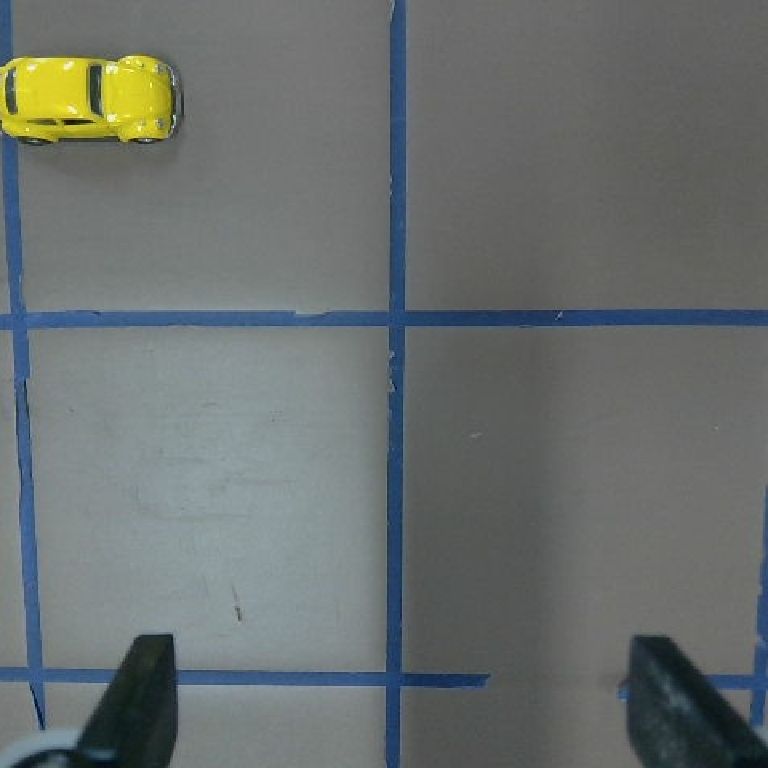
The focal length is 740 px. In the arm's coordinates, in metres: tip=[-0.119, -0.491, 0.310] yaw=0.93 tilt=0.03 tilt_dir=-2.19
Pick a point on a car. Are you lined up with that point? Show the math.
Car: at (63, 100)
Where the gripper would land: (373, 422)
Error right in the picture: about -0.179 m
Error up in the picture: about 0.195 m
Picture right, in the arm's axes = (cos(yaw), sin(yaw)) = (cos(0.93), sin(0.93)) = (0.598, 0.802)
Picture up, in the arm's axes = (-sin(yaw), cos(yaw)) = (-0.802, 0.598)
Move = error right * picture right + error up * picture up = -0.179 * (0.598, 0.802) + 0.195 * (-0.802, 0.598) = (-0.263, -0.027) m
Goal = tip + move = (-0.119, -0.491) + (-0.263, -0.027) = (-0.382, -0.518) m
Length of the move = sqrt((-0.263)^2 + (-0.027)^2) = 0.264 m
Lined up (within 0.02 m)? 0.264 >= 0.02, so no
